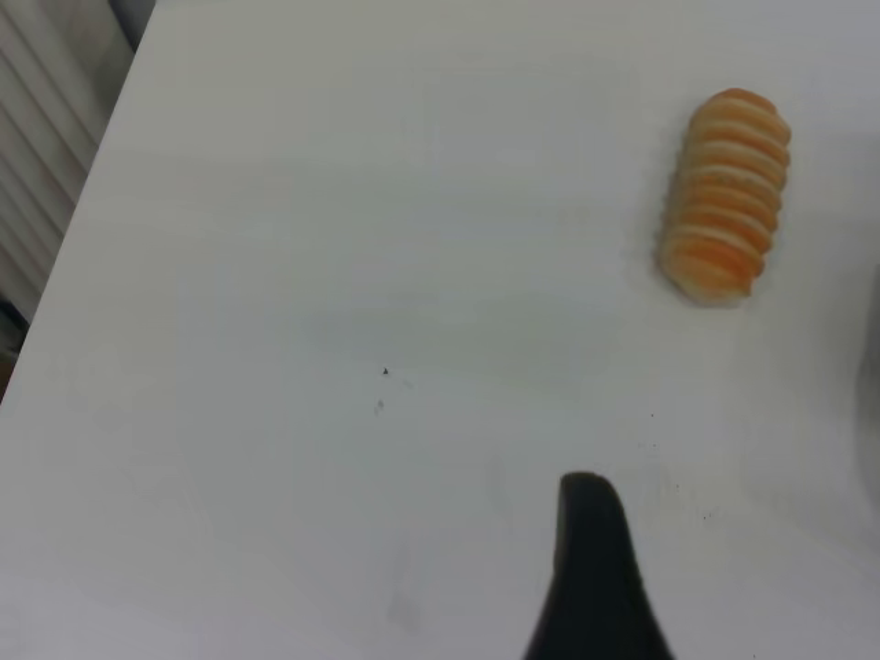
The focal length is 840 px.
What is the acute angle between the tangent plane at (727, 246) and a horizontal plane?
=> 13 deg
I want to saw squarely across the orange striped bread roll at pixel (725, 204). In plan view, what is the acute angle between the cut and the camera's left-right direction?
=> 20 deg
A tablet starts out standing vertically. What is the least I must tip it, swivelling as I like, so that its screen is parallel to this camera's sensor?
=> 65 deg
